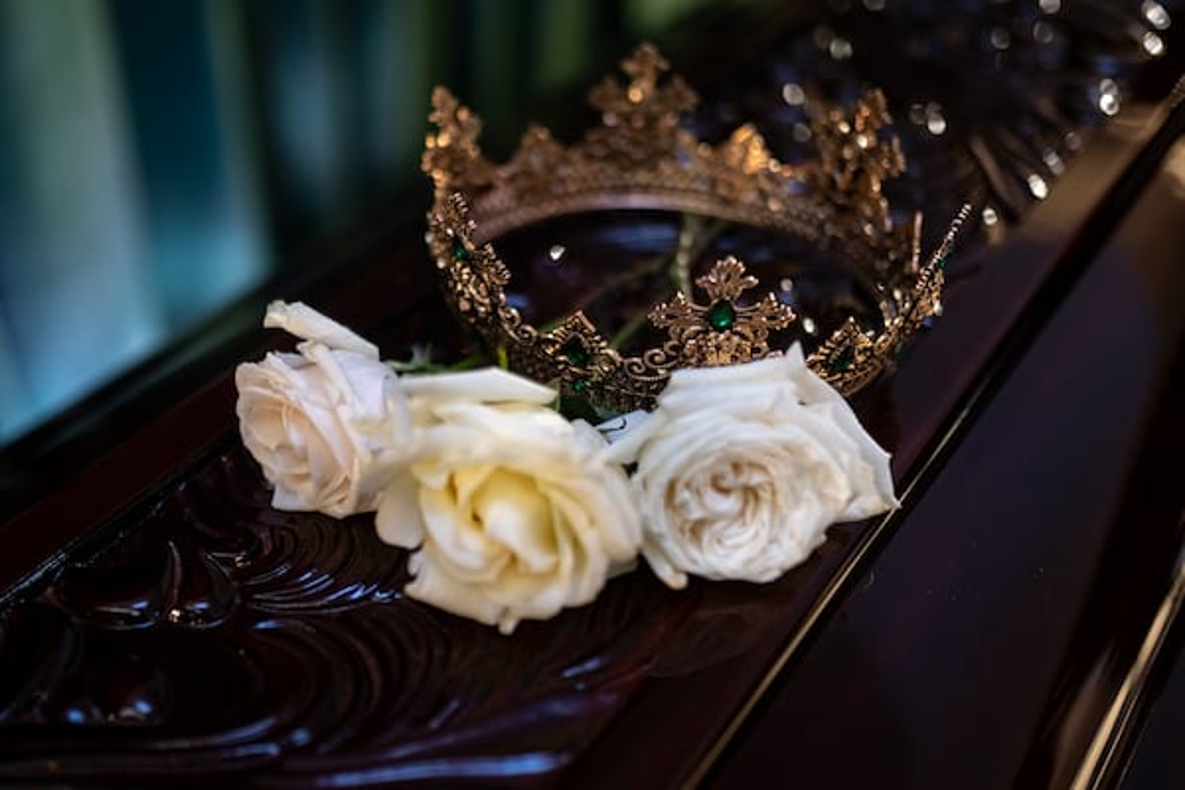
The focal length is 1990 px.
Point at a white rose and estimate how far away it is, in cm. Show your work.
Location: (747, 469)
Edge pixels: (638, 494), (875, 443)
Apparent span = sqrt((875 - 638)^2 + (494 - 443)^2) = 242 px
Physical span ≈ 6.6 cm
Depth = focal length * physical span / apparent span = 1990 * 6.6 / 242 = 54.3 cm
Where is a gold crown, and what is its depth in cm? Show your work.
Location: (684, 186)
Edge pixels: (431, 214), (948, 249)
Apparent span = sqrt((948 - 431)^2 + (249 - 214)^2) = 518 px
Physical span ≈ 19.0 cm
Depth = focal length * physical span / apparent span = 1990 * 19.0 / 518 = 73.0 cm
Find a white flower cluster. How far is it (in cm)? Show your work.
Location: (555, 474)
Edge pixels: (247, 445), (893, 498)
Apparent span = sqrt((893 - 247)^2 + (498 - 445)^2) = 648 px
Physical span ≈ 17.5 cm
Depth = focal length * physical span / apparent span = 1990 * 17.5 / 648 = 53.7 cm
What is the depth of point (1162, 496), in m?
0.660
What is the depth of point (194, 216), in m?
0.966
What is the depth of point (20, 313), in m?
0.877
